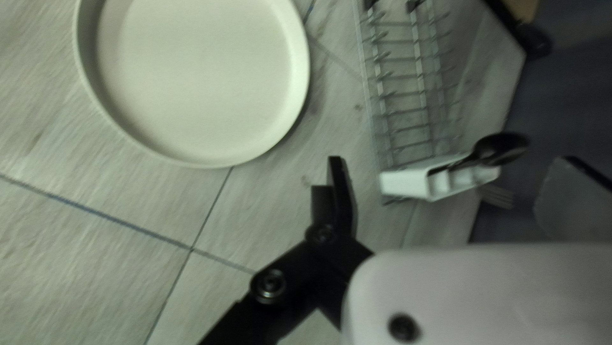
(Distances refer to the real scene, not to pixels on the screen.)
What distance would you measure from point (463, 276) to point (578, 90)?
765 mm

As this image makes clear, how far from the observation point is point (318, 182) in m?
0.472

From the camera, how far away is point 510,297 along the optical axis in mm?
71

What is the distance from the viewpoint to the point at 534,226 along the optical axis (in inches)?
24.48

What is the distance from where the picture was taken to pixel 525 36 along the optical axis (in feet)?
2.301

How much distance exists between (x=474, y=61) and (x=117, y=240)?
64.8cm

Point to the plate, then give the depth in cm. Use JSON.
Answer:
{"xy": [204, 70], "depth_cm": 39.2}

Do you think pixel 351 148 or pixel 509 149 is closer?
pixel 509 149

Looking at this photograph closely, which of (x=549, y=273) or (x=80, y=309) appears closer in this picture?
(x=549, y=273)

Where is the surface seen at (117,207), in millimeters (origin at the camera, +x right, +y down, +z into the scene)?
(-189, 38, 352)

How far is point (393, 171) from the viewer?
498 millimetres

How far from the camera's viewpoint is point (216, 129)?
39.9 centimetres

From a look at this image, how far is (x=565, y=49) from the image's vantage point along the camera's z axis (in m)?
0.693

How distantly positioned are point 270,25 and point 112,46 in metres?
0.182

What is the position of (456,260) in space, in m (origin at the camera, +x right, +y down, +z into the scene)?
(0.036, 0.021, 0.080)

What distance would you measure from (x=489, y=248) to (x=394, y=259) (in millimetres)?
24

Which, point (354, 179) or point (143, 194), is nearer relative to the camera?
point (143, 194)

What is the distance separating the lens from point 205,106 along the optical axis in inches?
15.47
